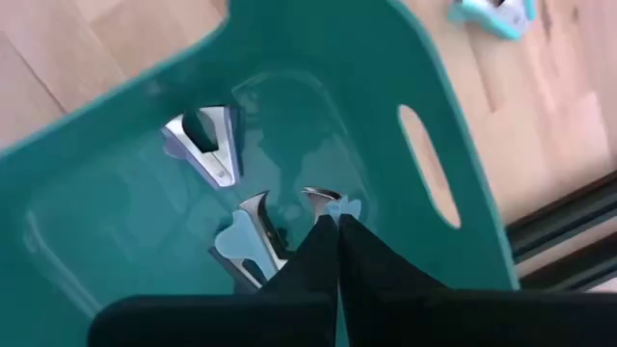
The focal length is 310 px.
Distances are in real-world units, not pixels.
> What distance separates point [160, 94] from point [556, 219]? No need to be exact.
about 291 millimetres
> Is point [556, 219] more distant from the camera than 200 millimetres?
yep
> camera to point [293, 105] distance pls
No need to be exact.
about 204 millimetres
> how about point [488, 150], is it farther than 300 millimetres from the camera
nope
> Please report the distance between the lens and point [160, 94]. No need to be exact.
about 157 millimetres
